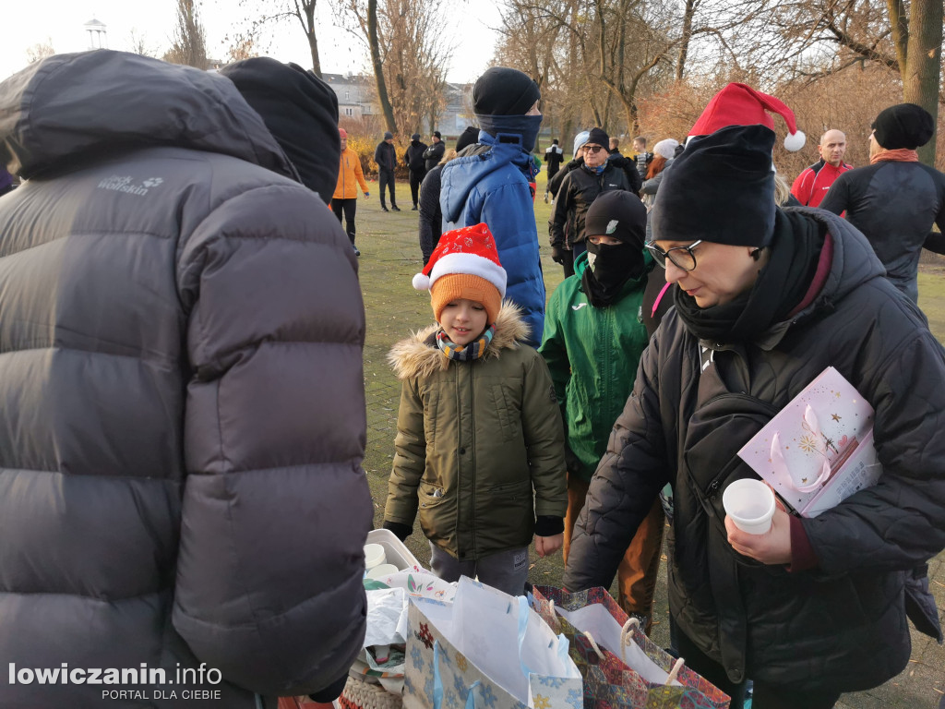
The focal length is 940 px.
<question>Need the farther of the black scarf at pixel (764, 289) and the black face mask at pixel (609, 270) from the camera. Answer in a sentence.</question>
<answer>The black face mask is further away.</answer>
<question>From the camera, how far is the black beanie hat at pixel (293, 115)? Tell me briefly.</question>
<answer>Estimated at 1.52 m.</answer>
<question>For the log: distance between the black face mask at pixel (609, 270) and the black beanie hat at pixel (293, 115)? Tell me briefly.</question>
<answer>roughly 1.16 m</answer>
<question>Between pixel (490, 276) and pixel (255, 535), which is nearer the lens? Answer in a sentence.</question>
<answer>Pixel (255, 535) is in front.</answer>
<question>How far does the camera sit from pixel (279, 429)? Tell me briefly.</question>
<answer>Roughly 1.28 m.</answer>
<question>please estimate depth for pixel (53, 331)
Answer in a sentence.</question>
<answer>It's 1.28 m away.</answer>
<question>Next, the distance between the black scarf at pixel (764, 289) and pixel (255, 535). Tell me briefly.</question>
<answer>0.95 m or so.</answer>
